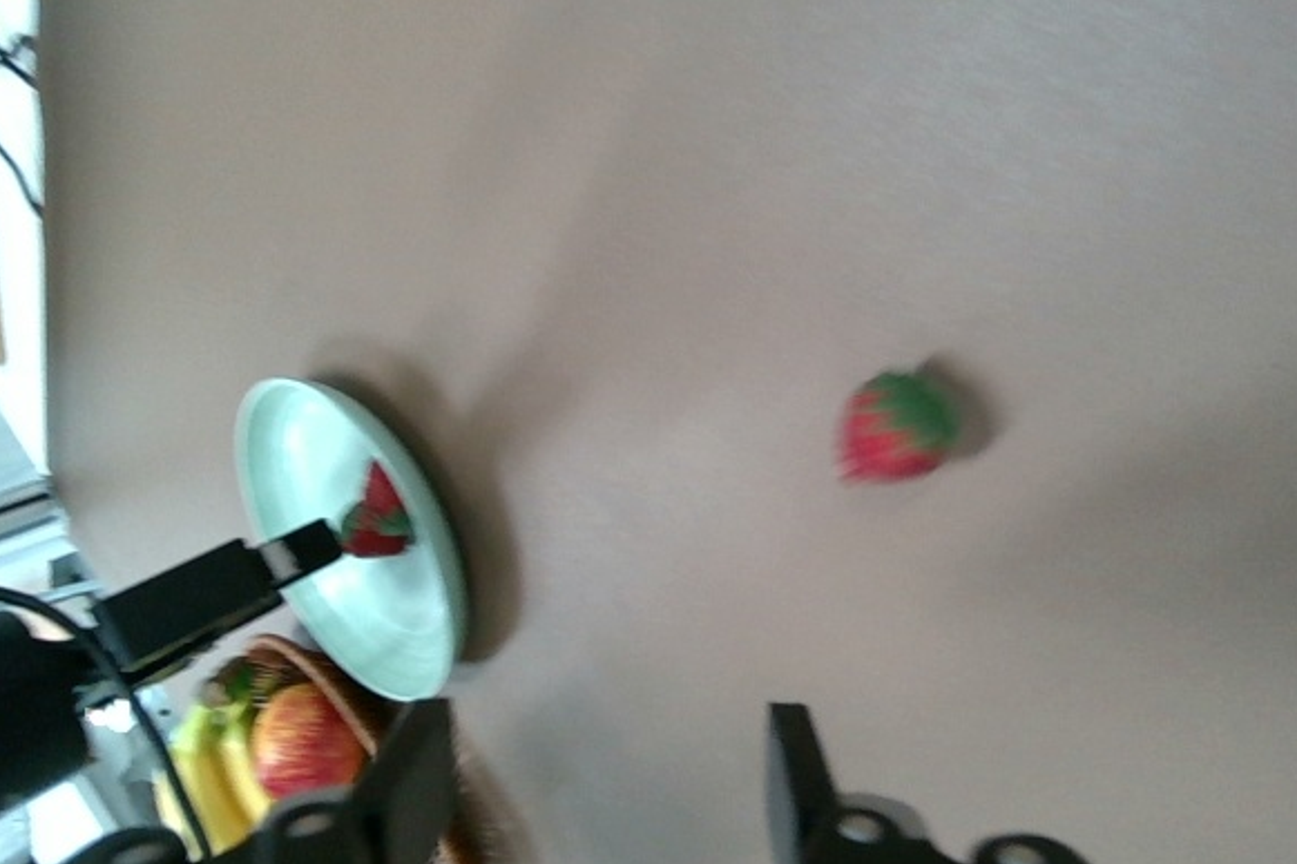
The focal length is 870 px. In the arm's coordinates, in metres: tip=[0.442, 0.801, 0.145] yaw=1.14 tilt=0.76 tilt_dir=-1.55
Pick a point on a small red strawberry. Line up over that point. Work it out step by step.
Small red strawberry: at (900, 425)
Where the gripper would land: (949, 463)
Gap right in the image: about -0.011 m
Gap up in the image: about 0.016 m
Image right, in the arm's axes = (cos(yaw), sin(yaw)) = (cos(1.14), sin(1.14)) = (0.418, 0.909)
Image up, in the arm's axes = (-sin(yaw), cos(yaw)) = (-0.909, 0.418)
Move = gap right * image right + gap up * image up = -0.011 * (0.418, 0.909) + 0.016 * (-0.909, 0.418) = (-0.019, -0.003) m
New position = tip + move = (0.442, 0.801) + (-0.019, -0.003) = (0.423, 0.798) m
Distance to move = sqrt((-0.019)^2 + (-0.003)^2) = 0.019 m
Already lined up (within 0.02 m)? 0.019 < 0.02, so yes
